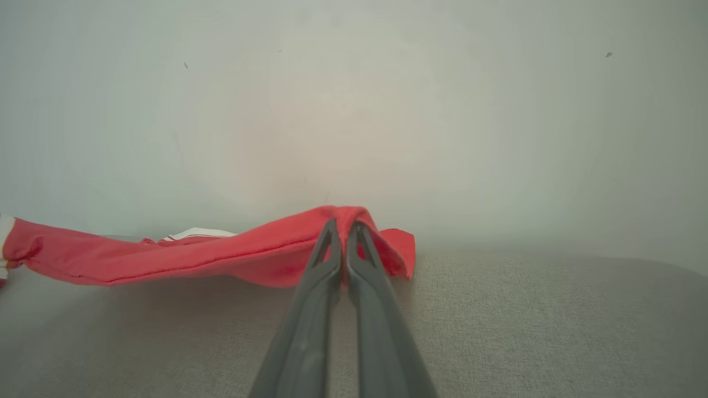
> The point at column 284, row 31 or the point at column 135, row 116: which one is farther away from the camera?
The point at column 135, row 116.
> The point at column 300, row 160 or the point at column 542, row 263: which one is farther away from the camera?
The point at column 300, row 160.
> The point at column 483, row 156 or the point at column 134, row 357: which one is farther away from the camera?
The point at column 483, row 156.
> Give me the depth of the point at column 247, row 64. (Unit: m)
0.392 m.
> Could you tell me how far apart the point at column 247, row 64 and the point at column 300, row 160 really are? (Unit: m)
0.155 m.
> What's the length of the vector from the point at column 135, row 116 to the point at column 542, row 263? (Unit: m)
0.682 m.
